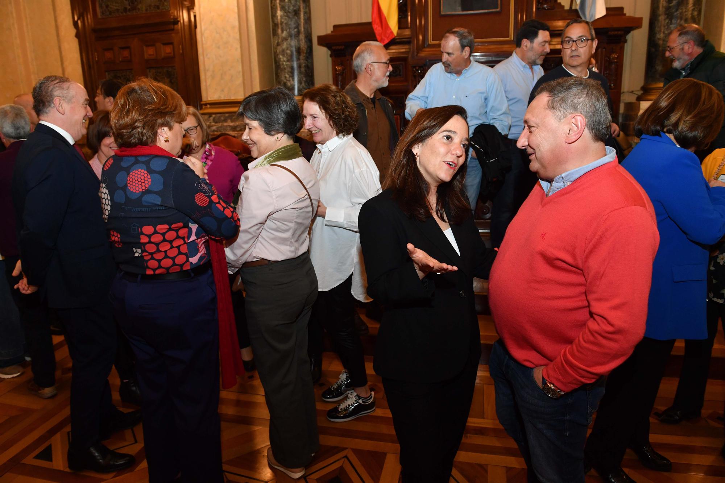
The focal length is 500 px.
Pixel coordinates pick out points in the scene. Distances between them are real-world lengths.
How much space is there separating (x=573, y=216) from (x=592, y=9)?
544 centimetres

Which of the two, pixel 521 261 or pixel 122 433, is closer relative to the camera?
pixel 521 261

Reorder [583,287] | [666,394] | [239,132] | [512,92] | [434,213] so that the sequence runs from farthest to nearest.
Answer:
[239,132] > [512,92] > [666,394] > [434,213] > [583,287]

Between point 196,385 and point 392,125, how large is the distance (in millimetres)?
2371

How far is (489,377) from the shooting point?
3332 mm

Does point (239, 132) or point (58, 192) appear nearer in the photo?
point (58, 192)

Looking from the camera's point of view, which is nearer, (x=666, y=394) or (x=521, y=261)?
(x=521, y=261)

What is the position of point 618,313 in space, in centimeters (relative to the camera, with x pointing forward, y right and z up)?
(129, 67, -19)

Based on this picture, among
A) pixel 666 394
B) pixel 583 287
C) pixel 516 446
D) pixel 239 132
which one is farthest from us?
pixel 239 132

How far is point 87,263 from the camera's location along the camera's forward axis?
2285mm

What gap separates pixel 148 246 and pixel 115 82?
328 centimetres

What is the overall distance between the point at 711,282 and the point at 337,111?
2.04 metres

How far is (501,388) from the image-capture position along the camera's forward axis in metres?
1.81

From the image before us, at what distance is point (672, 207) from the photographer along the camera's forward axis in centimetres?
184

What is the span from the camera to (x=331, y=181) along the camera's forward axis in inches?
102

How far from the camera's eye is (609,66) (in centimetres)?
605

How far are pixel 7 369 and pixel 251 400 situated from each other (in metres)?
1.91

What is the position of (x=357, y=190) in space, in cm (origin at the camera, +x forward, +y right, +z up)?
(256, -3, 27)

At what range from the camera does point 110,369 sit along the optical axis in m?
2.45

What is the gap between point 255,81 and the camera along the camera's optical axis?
21.4 ft

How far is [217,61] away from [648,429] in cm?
620

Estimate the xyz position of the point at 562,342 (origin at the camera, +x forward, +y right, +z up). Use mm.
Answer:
(1490, 602, -304)

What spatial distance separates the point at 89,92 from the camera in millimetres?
7797
